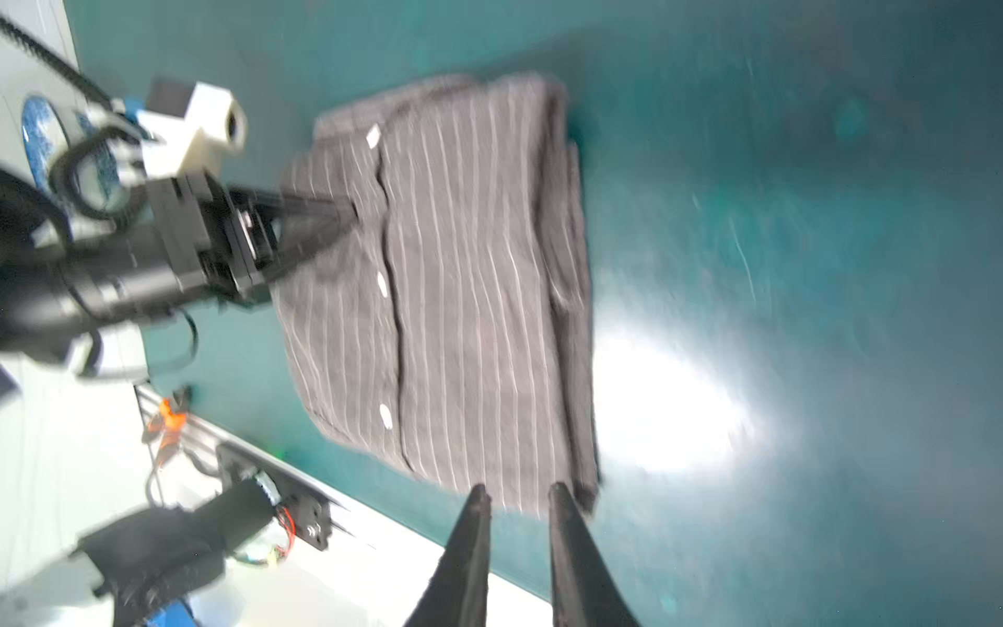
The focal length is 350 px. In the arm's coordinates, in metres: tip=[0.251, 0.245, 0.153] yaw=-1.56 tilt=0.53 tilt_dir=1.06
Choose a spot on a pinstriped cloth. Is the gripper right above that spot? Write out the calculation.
Pinstriped cloth: pixel (436, 316)
Where the gripper would land: (605, 343)
Gap right in the picture ≈ -0.100 m
Gap up in the picture ≈ 0.015 m
Picture right, in the arm's axes = (cos(yaw), sin(yaw)) = (cos(-1.56), sin(-1.56)) = (0.011, -1.000)
Picture up, in the arm's axes = (-sin(yaw), cos(yaw)) = (1.000, 0.011)
Move = gap right × picture right + gap up × picture up = -0.100 × (0.011, -1.000) + 0.015 × (1.000, 0.011) = (0.014, 0.100) m
New position = tip + move = (0.251, 0.245) + (0.014, 0.100) = (0.265, 0.345) m
Length of the move = √(0.014² + 0.100²) = 0.101 m
Lined up (within 0.02 m)? 0.101 ≥ 0.02, so no
